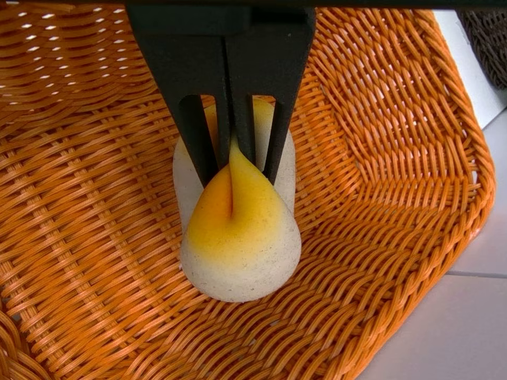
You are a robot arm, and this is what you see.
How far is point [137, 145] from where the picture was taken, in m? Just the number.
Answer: 0.191
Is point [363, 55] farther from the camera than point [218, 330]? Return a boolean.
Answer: True
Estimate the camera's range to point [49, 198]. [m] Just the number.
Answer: 0.167
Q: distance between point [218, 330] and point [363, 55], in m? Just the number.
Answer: 0.197
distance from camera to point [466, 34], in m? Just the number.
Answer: 0.389
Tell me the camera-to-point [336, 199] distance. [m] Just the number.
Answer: 0.248
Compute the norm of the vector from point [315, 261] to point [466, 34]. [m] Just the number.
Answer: 0.363
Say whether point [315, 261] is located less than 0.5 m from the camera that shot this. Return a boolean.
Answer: True
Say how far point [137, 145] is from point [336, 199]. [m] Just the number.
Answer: 0.140
